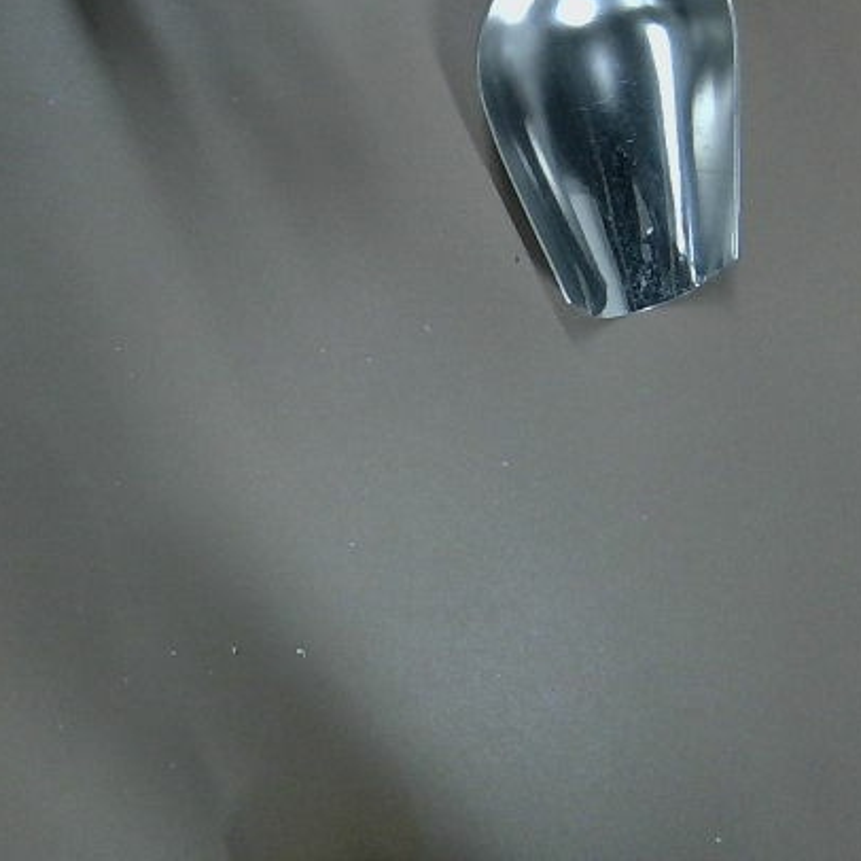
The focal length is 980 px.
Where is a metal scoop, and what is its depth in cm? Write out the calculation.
Location: (607, 49)
Opposite edges: (480, 82), (737, 76)
Size in the image = √((737 − 480)² + (82 − 76)²) = 257 px
Real size ≈ 9.4 cm
Depth = focal length × real size ÷ size in the image = 980 × 9.4 ÷ 257 = 35.8 cm
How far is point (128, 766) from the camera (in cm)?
39.9
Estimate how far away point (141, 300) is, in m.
0.39
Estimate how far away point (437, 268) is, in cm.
39.5
